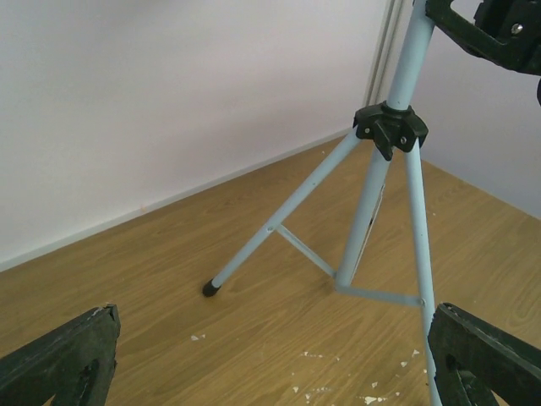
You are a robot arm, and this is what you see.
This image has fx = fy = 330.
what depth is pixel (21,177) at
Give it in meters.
I'd estimate 0.456 meters.
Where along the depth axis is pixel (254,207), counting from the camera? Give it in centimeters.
It's roughly 61.5 centimeters from the lens.
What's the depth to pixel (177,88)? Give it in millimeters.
It's about 535 millimeters away.
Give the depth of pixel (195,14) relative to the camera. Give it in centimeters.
Approximately 49.1 centimeters.
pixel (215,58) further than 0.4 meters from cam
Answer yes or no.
yes
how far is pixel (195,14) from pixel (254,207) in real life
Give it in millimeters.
Estimated: 324 millimeters.
